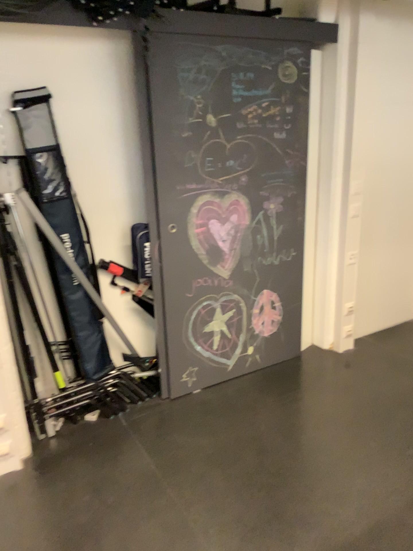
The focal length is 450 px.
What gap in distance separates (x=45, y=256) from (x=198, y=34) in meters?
1.40

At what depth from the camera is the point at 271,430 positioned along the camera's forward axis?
8.00 ft

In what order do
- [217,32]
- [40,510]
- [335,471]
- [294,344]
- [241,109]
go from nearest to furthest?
[40,510], [335,471], [217,32], [241,109], [294,344]

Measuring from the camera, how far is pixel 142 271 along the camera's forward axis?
2.60 m

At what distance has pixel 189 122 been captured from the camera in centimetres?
239

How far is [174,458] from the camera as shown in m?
2.26

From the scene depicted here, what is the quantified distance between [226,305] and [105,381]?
85 centimetres

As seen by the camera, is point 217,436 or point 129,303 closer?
point 217,436

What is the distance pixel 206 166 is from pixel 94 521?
70.7 inches

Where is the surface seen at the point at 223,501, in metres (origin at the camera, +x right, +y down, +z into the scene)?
(0.08, 1.02, 1.99)

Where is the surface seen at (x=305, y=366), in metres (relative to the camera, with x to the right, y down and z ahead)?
(0.68, 0.65, 3.08)

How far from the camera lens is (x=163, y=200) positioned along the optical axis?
2.43 m

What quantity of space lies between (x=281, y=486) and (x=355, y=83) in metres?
2.31

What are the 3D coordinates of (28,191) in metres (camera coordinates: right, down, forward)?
(-0.90, -0.39, 2.29)

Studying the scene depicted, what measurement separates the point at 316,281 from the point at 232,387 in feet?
3.11

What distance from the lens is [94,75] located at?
237 centimetres

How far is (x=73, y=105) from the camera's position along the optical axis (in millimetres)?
2357

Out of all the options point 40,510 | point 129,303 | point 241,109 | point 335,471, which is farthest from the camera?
point 129,303

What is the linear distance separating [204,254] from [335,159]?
41.6 inches

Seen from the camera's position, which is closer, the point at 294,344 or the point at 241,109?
the point at 241,109

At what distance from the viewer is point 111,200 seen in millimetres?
2588

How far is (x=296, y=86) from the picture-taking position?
2.71 m

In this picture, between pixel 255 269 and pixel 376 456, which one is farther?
pixel 255 269
